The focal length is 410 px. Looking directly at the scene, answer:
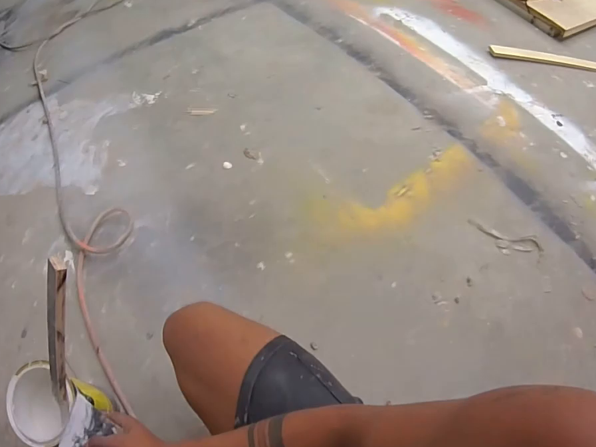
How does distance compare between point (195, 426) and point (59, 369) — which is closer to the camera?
point (59, 369)

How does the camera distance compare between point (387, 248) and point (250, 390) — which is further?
point (387, 248)

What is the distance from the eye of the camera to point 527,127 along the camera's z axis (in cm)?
120.3

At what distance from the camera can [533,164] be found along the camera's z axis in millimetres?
1114

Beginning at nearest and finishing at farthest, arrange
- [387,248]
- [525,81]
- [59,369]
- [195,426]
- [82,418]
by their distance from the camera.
[82,418] → [59,369] → [195,426] → [387,248] → [525,81]

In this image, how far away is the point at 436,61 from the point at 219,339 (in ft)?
4.205

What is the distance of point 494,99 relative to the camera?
126.8cm

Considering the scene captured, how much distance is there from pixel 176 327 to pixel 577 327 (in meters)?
0.929

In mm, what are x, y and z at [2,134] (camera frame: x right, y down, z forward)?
(-1114, -327, 1208)

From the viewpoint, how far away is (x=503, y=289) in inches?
35.37

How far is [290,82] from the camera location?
128.2 cm

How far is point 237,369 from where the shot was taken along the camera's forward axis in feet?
1.710

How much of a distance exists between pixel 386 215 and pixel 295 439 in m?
0.700

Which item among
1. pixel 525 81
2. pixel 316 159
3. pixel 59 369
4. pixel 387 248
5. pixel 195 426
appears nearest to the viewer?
pixel 59 369

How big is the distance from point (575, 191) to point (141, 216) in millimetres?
1262

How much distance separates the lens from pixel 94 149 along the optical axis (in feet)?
3.740

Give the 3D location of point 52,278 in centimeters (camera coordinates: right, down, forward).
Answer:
(-33.8, 7.5, 48.5)

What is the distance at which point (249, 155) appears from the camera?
1115mm

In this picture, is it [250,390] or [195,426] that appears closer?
[250,390]

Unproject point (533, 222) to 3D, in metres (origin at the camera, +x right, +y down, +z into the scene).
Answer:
(0.651, -0.002, 1.001)

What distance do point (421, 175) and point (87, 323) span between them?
940 millimetres

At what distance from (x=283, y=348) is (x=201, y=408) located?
0.489 ft

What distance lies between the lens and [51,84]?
1330 mm
